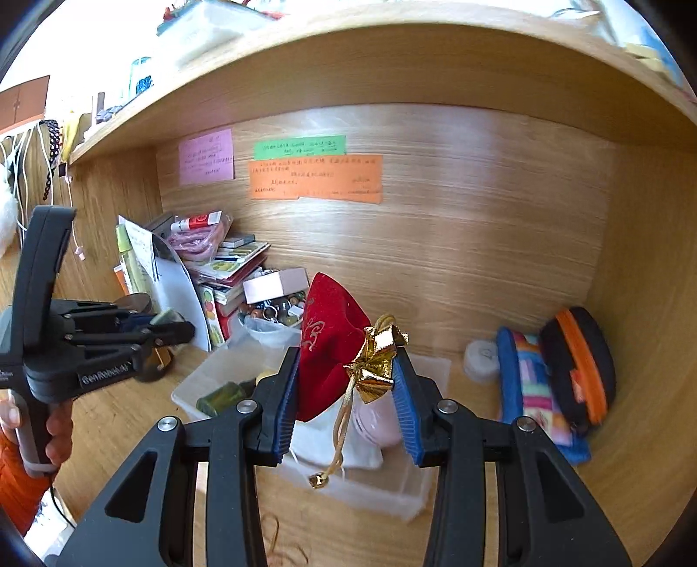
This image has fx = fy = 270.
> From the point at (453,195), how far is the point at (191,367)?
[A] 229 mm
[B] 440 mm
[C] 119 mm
B
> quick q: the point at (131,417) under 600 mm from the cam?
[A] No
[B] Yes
B
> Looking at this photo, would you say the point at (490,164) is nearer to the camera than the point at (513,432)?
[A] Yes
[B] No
B
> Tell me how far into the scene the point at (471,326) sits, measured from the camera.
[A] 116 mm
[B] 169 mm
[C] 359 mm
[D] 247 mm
C
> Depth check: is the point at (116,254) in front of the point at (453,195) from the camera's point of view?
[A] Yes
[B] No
B
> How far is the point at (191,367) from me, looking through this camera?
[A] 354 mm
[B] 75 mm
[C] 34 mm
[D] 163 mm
A
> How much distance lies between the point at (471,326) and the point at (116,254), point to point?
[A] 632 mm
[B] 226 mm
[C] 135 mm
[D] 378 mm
A
